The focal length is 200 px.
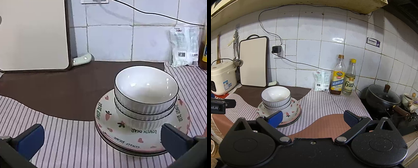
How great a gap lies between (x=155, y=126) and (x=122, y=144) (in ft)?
0.24

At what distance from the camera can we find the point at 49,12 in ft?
1.81

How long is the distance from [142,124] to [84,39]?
1.296 feet

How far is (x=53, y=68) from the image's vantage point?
0.64 m

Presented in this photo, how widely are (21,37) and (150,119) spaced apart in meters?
0.47

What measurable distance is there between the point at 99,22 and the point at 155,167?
0.46 meters

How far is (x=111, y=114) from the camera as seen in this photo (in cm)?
45.7

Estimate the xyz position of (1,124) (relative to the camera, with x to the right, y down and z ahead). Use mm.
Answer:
(-271, 107, 468)

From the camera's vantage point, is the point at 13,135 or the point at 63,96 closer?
the point at 13,135

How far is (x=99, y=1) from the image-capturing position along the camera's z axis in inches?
22.73

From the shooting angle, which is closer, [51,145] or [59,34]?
[51,145]

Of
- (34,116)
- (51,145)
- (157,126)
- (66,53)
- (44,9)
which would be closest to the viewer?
(157,126)

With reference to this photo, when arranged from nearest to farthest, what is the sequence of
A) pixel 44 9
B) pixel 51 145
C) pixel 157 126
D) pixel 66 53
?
pixel 157 126 < pixel 51 145 < pixel 44 9 < pixel 66 53

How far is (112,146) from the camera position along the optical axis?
0.38 meters

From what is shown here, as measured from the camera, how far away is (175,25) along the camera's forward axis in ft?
2.04

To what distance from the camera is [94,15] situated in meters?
0.61

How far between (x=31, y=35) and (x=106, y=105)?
0.33 meters

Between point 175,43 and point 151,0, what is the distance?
16.7 centimetres

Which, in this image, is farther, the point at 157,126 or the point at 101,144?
the point at 101,144

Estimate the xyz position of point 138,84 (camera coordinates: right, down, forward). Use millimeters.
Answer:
(73, 1, 412)

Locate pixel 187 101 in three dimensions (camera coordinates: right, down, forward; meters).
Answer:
(0.237, 0.050, 0.525)

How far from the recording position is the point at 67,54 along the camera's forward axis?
24.40 inches

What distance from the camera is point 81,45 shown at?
67.1 cm
